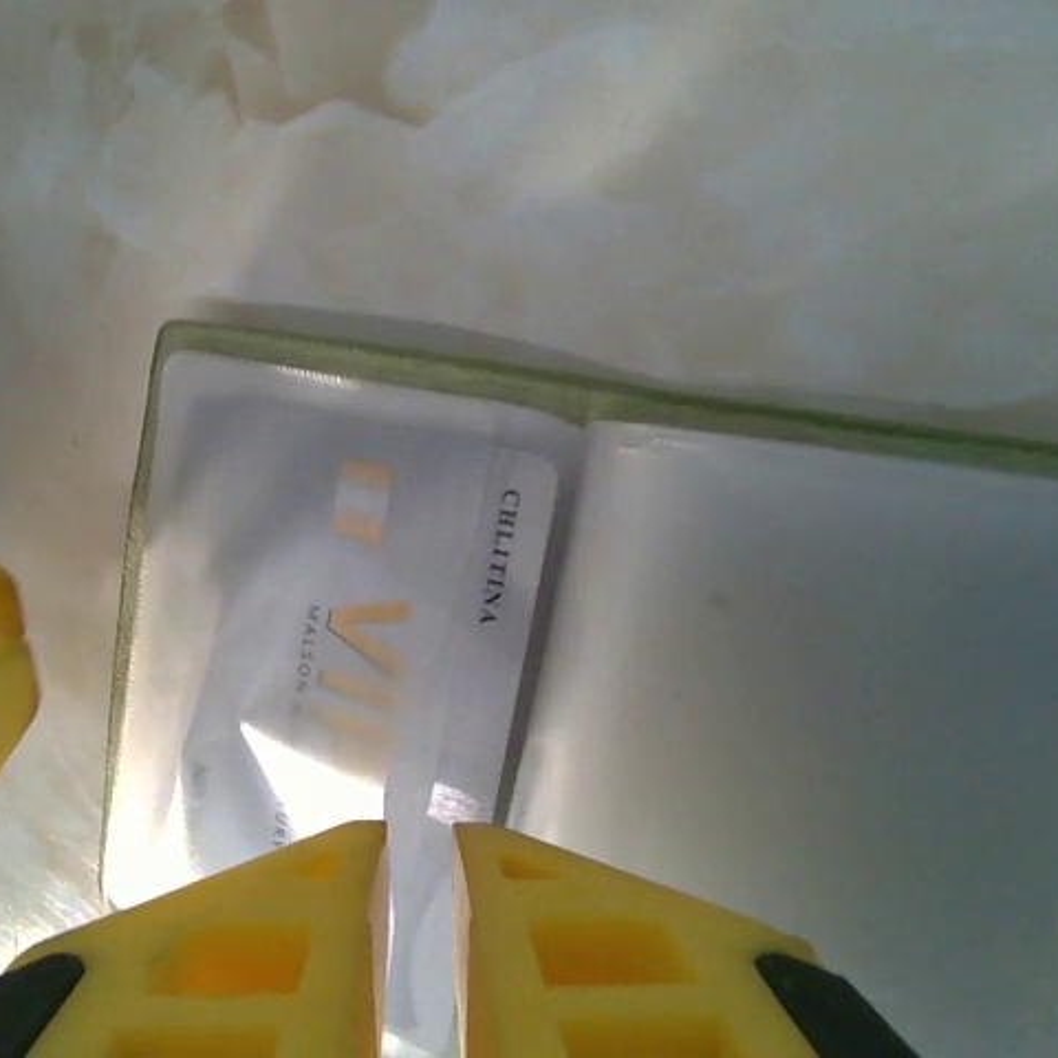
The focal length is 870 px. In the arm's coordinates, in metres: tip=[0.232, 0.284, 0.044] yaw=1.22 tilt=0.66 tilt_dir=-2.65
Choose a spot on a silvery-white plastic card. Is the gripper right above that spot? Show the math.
Silvery-white plastic card: at (344, 578)
Spot straight below the gripper: (514, 800)
Gap right in the image ≈ -0.026 m
Gap up in the image ≈ 0.029 m
Image right, in the arm's axes = (cos(yaw), sin(yaw)) = (cos(1.22), sin(1.22)) = (0.344, 0.939)
Image up, in the arm's axes = (-sin(yaw), cos(yaw)) = (-0.939, 0.344)
Move = gap right × image right + gap up × image up = -0.026 × (0.344, 0.939) + 0.029 × (-0.939, 0.344) = (-0.036, -0.014) m
New position = tip + move = (0.232, 0.284) + (-0.036, -0.014) = (0.196, 0.270) m
Distance to move = √((-0.036)² + (-0.014)²) = 0.039 m
Lined up (within 0.02 m)? 0.039 ≥ 0.02, so no
